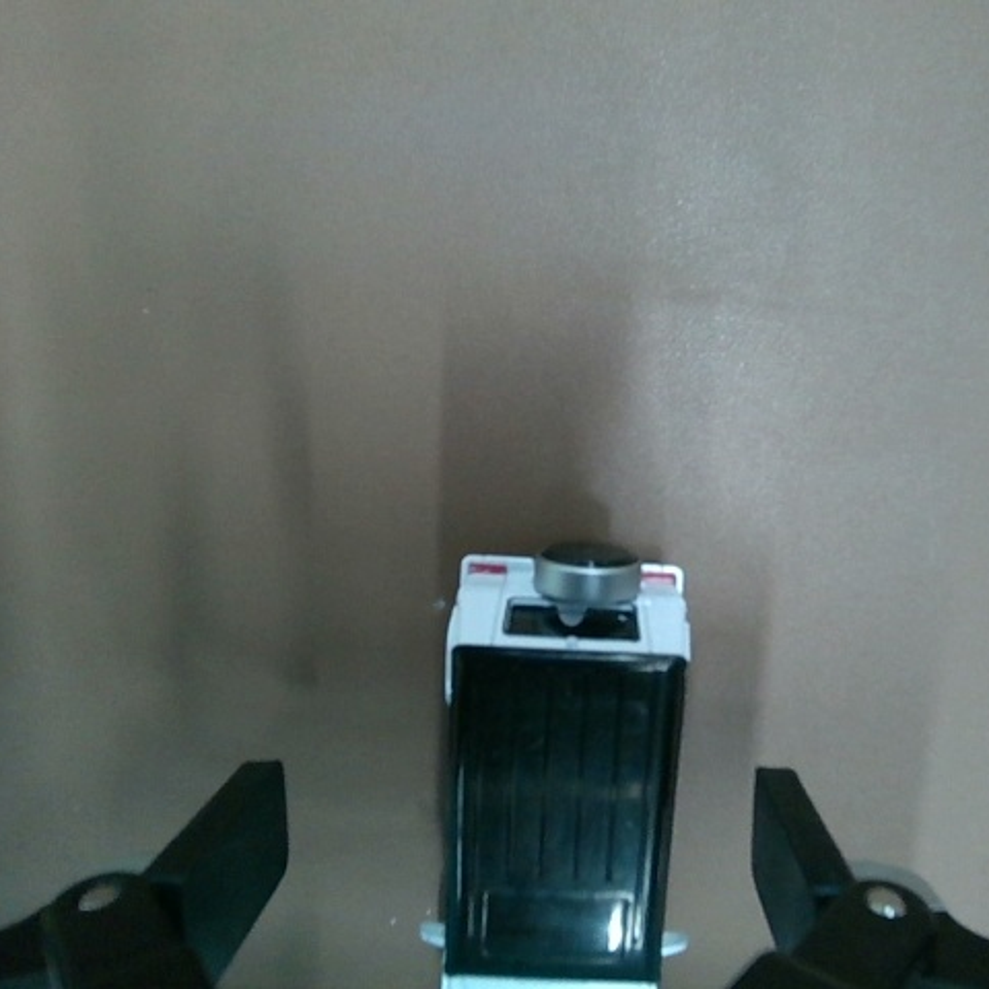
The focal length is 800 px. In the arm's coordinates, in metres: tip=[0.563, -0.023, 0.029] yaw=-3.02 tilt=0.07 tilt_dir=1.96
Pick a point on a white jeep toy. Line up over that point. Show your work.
White jeep toy: pixel (563, 794)
Where the gripper would land: (527, 788)
Gap right in the image ≈ 0.008 m
Gap up in the image ≈ 0.006 m
Image right, in the arm's axes = (cos(yaw), sin(yaw)) = (cos(-3.02), sin(-3.02)) = (-0.993, -0.121)
Image up, in the arm's axes = (-sin(yaw), cos(yaw)) = (0.121, -0.993)
Move = gap right × image right + gap up × image up = 0.008 × (-0.993, -0.121) + 0.006 × (0.121, -0.993) = (-0.007, -0.007) m
Goal = tip + move = (0.563, -0.023) + (-0.007, -0.007) = (0.556, -0.030) m
Length of the move = √((-0.007)² + (-0.007)²) = 0.010 m
Lined up to begin with (within 0.02 m)? 0.010 < 0.02, so yes
